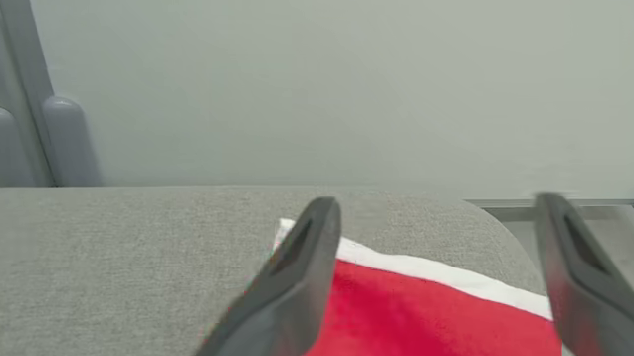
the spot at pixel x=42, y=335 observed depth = 23 centimetres
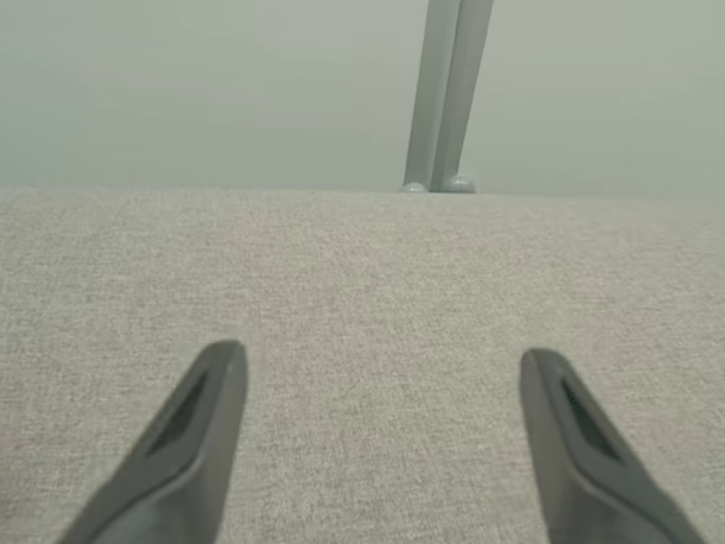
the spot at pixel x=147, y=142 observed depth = 65 centimetres
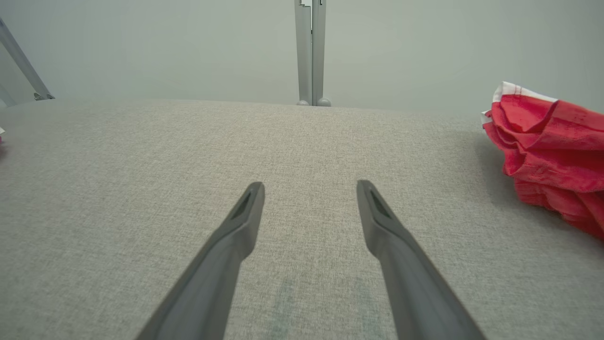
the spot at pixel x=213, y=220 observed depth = 18 centimetres
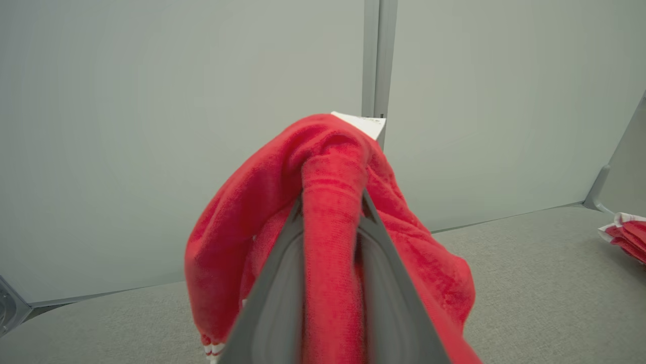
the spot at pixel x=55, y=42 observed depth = 36 centimetres
